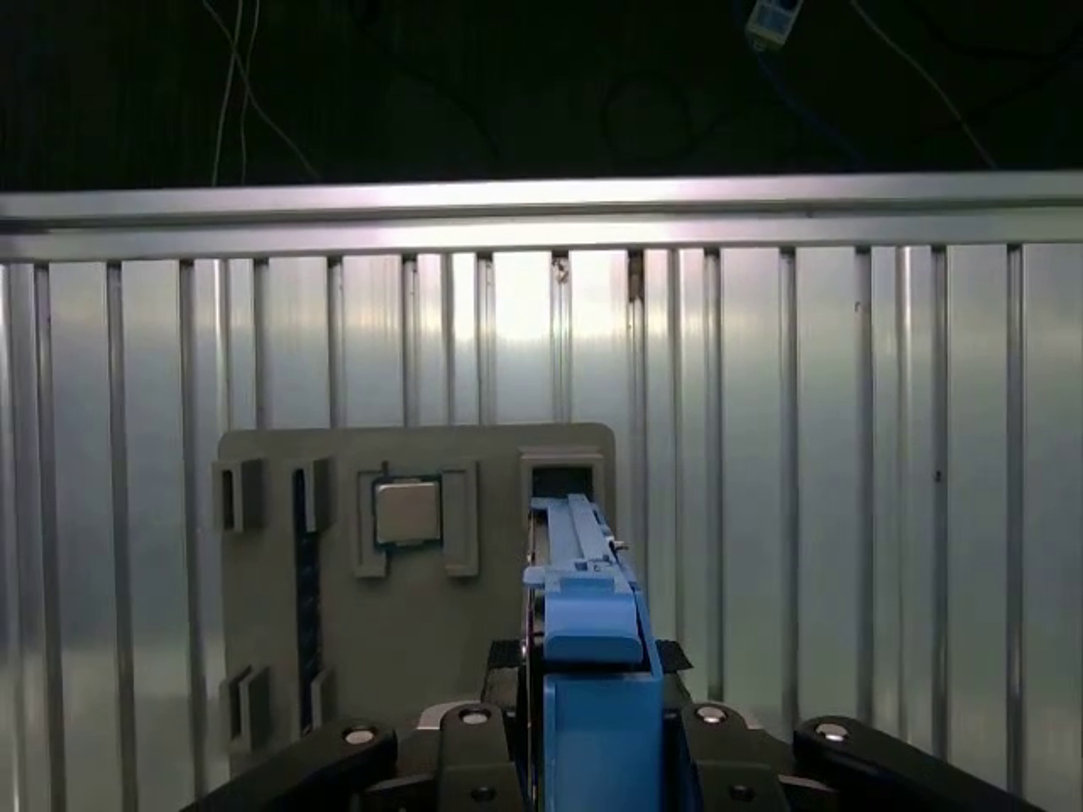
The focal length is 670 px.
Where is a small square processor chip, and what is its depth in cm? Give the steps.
Location: (406, 510)
Edge pixels: (374, 511), (440, 511)
Size in the image = 440 - 374 = 66 px
True size ~ 3.3 cm
Distance = focal length * true size / size in the image = 670 * 3.3 / 66 = 33.5 cm
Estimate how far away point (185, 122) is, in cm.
117.2
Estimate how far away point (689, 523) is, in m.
0.357
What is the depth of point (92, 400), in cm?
35.9
